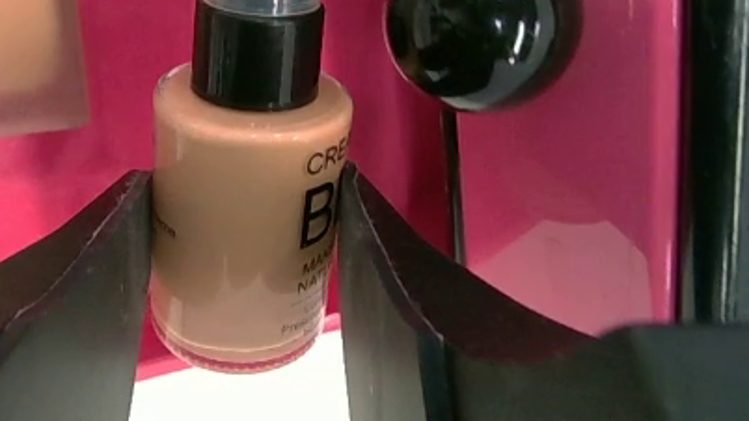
Q: the tan foundation bottle at x=252, y=125 or the round black knob at x=485, y=17 closer to fingers
A: tan foundation bottle
